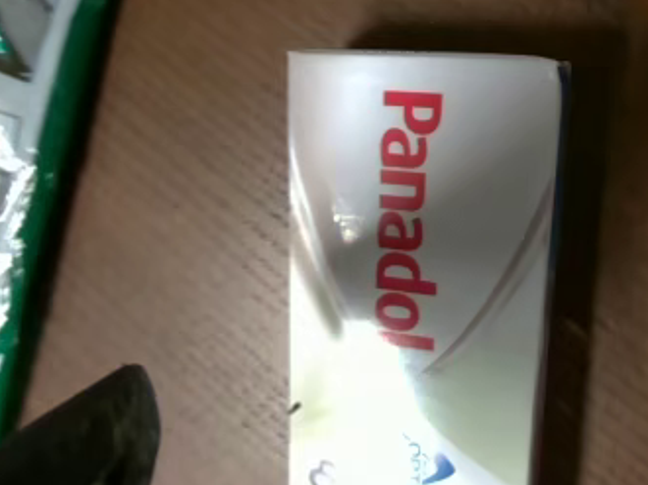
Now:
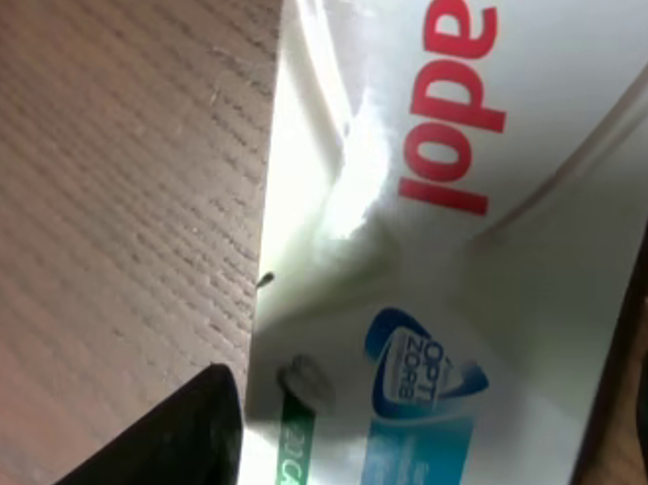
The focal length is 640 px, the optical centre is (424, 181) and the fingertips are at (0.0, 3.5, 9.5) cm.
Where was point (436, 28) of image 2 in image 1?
[386, 233]
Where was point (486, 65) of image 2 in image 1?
[419, 254]
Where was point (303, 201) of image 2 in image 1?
[315, 351]
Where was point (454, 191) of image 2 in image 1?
[411, 336]
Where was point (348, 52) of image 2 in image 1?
[333, 250]
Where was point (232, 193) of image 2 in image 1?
[258, 322]
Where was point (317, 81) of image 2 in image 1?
[315, 271]
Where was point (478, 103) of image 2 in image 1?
[418, 277]
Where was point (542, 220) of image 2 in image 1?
[470, 352]
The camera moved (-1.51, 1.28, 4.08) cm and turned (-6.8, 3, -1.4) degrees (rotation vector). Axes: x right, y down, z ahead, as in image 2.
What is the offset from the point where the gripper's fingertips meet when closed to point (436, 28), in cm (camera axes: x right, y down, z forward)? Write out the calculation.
In image 1: (386, 233)
Lens distortion: small
Without the rotation = (386, 233) rotated by (6.8, -3, 1.4) degrees = (352, 156)
Disparity in y = 156 − 28 = 128 px
Pixels from centre = 156 − 181 = -25 px
Depth = (focal length × move down − pixels from centre × move ahead) ÷ disparity = (640 × 1.28 − (-25) × 4.08) ÷ 128 = (819.2 − (-102)) ÷ 128 = 921.2 ÷ 128 = 7.2 cm
Right of the camera = (x − centre x) × depth ÷ focal length = (436 − 424) × 7.2 ÷ 640 = 0.1 cm
Down from the camera = (y − centre y) × depth ÷ focal length = (28 − 181) × 7.2 ÷ 640 = -1.7 cm
From the fingertips = (right, down, depth) − fingertips = (0.1, -1.7, 7.2) − (0.0, 3.5, 9.5) = (0.1, -5.2, -2.3) cm
If I closed now, would that point be between the fingertips? no
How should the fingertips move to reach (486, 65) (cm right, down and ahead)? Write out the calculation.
In image 1: (419, 254)
Lens distortion: small
Without the rotation = (419, 254) rotated by (6.8, -3, 1.4) degrees = (385, 177)
Disparity in y = 177 − 65 = 112 px
Pixels from centre = 177 − 181 = -4 px
Depth = (focal length × move down − pixels from centre × move ahead) ÷ disparity = (640 × 1.28 − (-4) × 4.08) ÷ 112 = (819.2 − (-16.32)) ÷ 112 = 835.52 ÷ 112 = 7.5 cm
Right of the camera = (x − centre x) × depth ÷ focal length = (486 − 424) × 7.5 ÷ 640 = 0.7 cm
Down from the camera = (y − centre y) × depth ÷ focal length = (65 − 181) × 7.5 ÷ 640 = -1.4 cm
From the fingertips = (right, down, depth) − fingertips = (0.7, -1.4, 7.5) − (0.0, 3.5, 9.5) = (0.7, -4.9, -2.0) cm
If I closed now, would that point be between the fingertips? no
